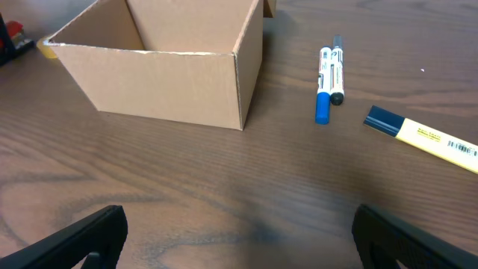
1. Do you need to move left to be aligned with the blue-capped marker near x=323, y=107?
nope
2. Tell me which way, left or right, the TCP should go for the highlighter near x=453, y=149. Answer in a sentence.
To center on the highlighter near x=453, y=149, the arm must translate right.
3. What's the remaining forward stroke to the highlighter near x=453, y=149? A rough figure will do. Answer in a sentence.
Along the gripper's pointing direction, the highlighter near x=453, y=149 lies ahead of the fingertips by 13 cm.
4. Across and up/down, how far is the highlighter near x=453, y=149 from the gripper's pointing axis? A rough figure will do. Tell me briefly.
Shift 20 cm to the right and 4 cm down.
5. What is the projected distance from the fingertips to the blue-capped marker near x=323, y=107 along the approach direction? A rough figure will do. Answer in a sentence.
The forward distance from the fingertips along the gripper's pointing direction to the blue-capped marker near x=323, y=107 is 19 cm.
